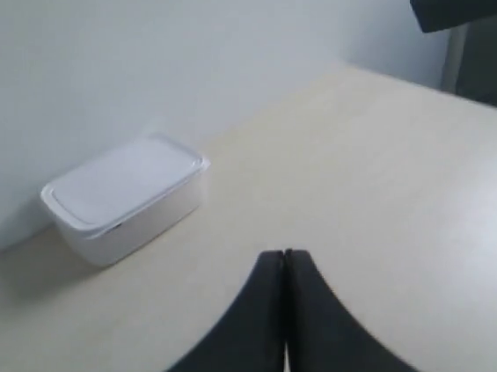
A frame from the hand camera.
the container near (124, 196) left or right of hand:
left
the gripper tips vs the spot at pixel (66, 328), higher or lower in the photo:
higher
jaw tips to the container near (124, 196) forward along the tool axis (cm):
37.5
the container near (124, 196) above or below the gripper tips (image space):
above
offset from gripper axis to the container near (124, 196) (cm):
left by 18.8; down by 14.4
